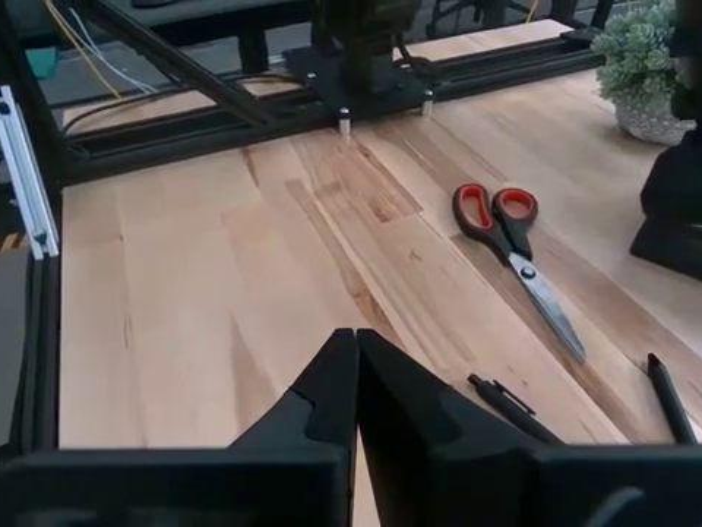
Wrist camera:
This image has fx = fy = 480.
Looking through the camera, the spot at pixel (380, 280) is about 37.3 centimetres away.
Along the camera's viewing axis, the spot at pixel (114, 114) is 56.2 centimetres out.
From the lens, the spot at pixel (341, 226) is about 42.0 centimetres away.
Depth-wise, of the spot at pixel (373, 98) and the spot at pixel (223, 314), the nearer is the spot at pixel (223, 314).
